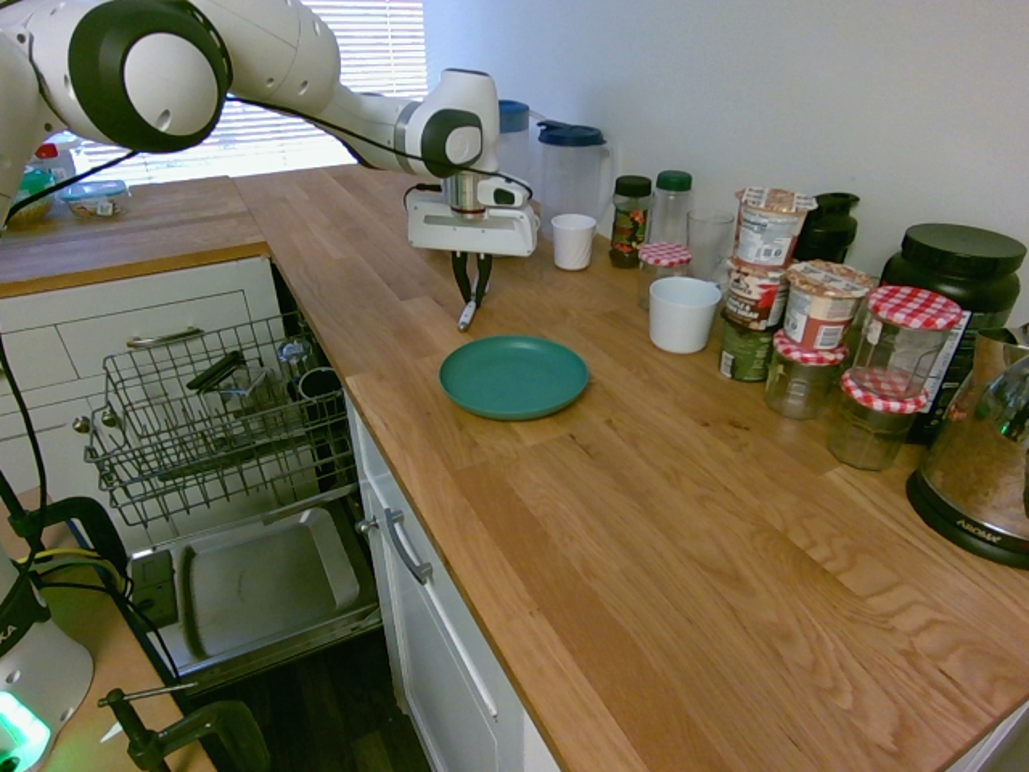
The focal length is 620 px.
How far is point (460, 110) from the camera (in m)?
0.794
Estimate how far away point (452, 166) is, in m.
0.799
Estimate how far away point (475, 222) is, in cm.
93.5
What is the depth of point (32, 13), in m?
0.452
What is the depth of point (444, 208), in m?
0.931
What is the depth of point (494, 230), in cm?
93.2
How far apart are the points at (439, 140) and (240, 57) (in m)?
0.273
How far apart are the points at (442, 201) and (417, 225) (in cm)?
5.9
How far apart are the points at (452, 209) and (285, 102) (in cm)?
34.8
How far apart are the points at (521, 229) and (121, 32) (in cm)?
57.1
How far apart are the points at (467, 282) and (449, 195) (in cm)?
15.2
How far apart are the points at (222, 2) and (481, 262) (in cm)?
51.4
